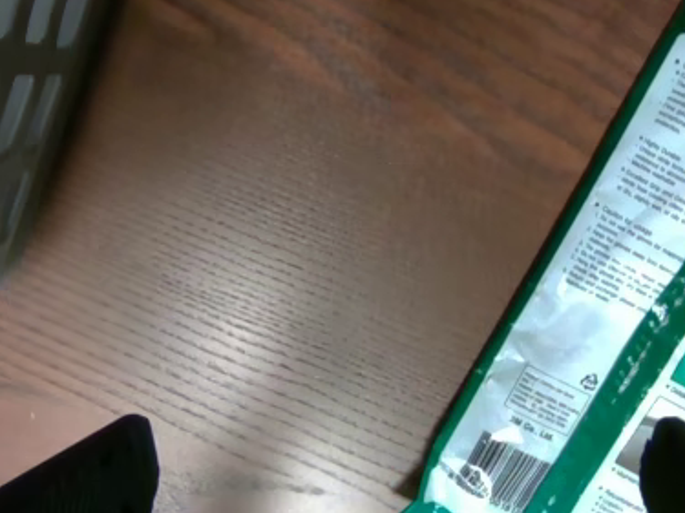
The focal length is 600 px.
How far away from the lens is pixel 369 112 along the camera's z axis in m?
0.26

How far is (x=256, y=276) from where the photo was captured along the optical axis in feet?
0.90

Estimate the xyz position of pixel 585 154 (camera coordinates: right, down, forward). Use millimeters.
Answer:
(108, -46, 255)

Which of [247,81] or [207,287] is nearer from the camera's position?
[247,81]

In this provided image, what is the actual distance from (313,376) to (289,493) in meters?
0.06

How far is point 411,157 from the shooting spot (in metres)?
0.26

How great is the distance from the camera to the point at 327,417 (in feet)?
0.95

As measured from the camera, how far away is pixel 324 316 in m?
0.28

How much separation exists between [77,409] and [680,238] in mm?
288

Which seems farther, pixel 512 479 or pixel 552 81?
pixel 512 479

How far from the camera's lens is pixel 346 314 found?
10.92 inches

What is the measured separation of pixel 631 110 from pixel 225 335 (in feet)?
0.68

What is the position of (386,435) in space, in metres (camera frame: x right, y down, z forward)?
(0.022, 0.087, 0.291)

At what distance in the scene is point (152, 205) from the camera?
0.885 ft

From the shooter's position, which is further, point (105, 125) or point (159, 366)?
point (159, 366)

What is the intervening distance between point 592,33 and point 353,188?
12.3 cm

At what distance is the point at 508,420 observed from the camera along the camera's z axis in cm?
27.2

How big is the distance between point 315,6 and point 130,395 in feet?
0.65

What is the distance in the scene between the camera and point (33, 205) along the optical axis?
0.859ft

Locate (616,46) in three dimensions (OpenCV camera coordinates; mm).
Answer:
(118, -91, 243)

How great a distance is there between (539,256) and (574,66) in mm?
85
